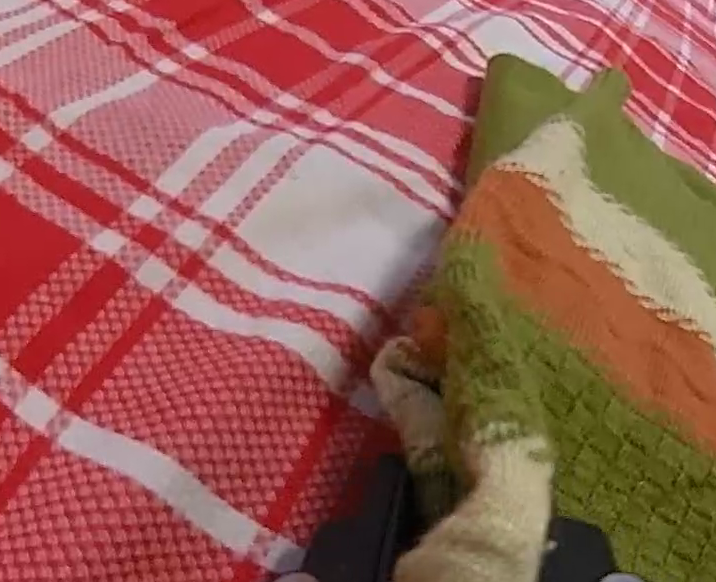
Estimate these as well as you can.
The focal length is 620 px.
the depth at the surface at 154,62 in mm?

173 mm

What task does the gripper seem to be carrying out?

It seems to be handling or folding a knitted garment on a bed or table.

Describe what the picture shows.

A dark gripper is at a green, orange and cream knitted garment lying on a red and white plaid cloth.

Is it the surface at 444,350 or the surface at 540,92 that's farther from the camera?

the surface at 540,92

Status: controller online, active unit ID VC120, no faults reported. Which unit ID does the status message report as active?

The active unit ID is VC120.

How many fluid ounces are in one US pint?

There are 16 US fluid ounces in one US pint.

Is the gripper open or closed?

The gripper looks partly open, with knitted fabric between its dark fingers.

